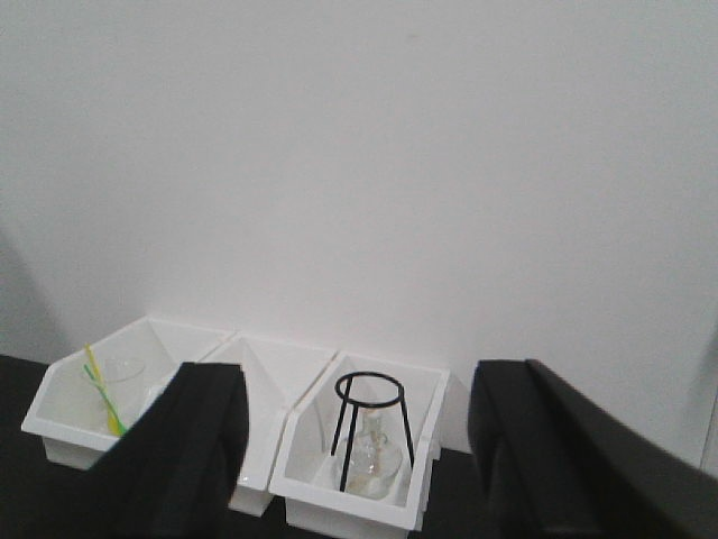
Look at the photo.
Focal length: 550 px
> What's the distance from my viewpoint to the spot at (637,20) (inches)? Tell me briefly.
The distance between the lens and the spot at (637,20) is 24.2 inches.
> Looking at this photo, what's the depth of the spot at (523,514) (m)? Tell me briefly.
The estimated depth of the spot at (523,514) from the camera is 0.078 meters.
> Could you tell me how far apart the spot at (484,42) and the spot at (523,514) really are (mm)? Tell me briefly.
The estimated distance from the spot at (523,514) to the spot at (484,42) is 658 millimeters.
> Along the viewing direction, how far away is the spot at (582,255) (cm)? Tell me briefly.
Relative to the camera, the spot at (582,255) sits at a depth of 67.8 centimeters.
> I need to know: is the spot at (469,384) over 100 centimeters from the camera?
no
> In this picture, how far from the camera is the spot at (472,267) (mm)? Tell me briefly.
The spot at (472,267) sits 718 millimeters from the camera.
